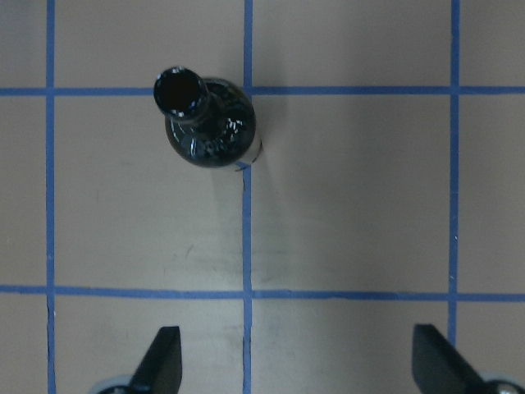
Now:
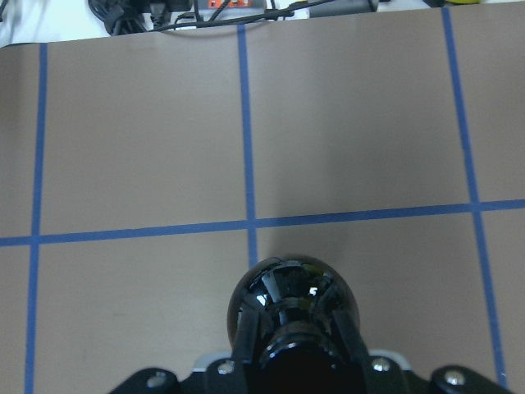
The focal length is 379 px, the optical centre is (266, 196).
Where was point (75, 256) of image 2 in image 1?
[88, 109]
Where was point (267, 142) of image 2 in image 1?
[270, 13]
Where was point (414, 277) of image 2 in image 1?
[392, 151]
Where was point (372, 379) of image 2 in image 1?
on the gripper
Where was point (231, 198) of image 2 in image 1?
[232, 65]
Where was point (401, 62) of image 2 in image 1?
out of view
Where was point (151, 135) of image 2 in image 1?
out of view
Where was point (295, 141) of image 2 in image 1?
[297, 14]
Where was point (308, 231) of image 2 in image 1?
[301, 101]
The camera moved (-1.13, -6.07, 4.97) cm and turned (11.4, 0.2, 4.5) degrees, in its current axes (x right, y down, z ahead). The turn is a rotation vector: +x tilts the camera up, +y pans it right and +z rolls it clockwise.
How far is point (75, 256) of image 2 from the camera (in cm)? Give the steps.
Match in image 1: (88, 109)
Lens distortion: small
Corrected for the turn = (88, 109) rotated by (-11.4, -0.2, -4.5) degrees = (87, 200)
Shift in y = 200 − 256 = -56 px
Pixels from centre = 200 − 196 = 4 px
Depth = (focal length × move down − pixels from centre × move ahead) / shift = (379 × (-6.07) − 4 × 4.97) / (-56) = (-2300.53 − 19.88) / (-56) = -2320.41 / (-56) = 41.4 cm
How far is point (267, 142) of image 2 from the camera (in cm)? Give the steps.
Match in image 1: (270, 13)
Lens distortion: small
Corrected for the turn = (270, 13) rotated by (-11.4, -0.2, -4.5) degrees = (258, 99)
Shift in y = 99 − 142 = -43 px
Pixels from centre = 99 − 196 = -97 px
Depth = (focal length × move down − pixels from centre × move ahead) / shift = (379 × (-6.07) − (-97) × 4.97) / (-43) = (-2300.53 − (-482.09)) / (-43) = -1818.44 / (-43) = 42.3 cm
